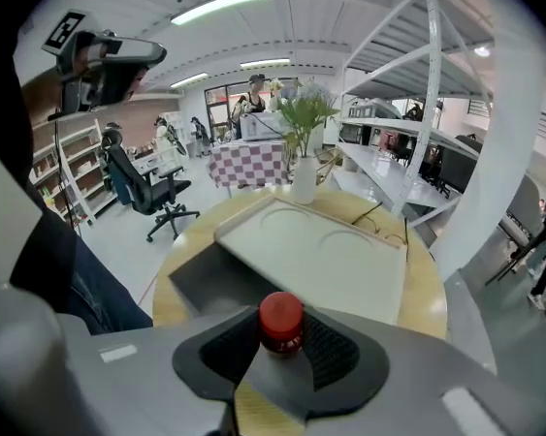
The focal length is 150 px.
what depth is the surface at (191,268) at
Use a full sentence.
Relative to the camera, the surface at (191,268) sits at a depth of 180 millimeters.
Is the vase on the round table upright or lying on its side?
Upright, with plants in it.
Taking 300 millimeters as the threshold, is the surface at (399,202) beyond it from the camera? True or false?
true
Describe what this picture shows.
A gripper holds a small rounded object above a round table with a tray and a vase of plants on it, in a bright workspace with chairs, shelves and people in the background.
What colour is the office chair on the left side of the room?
The office chair is black.
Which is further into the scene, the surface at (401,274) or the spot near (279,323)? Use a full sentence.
Of the surface at (401,274) and the spot near (279,323), the more distant from the viewpoint is the surface at (401,274).
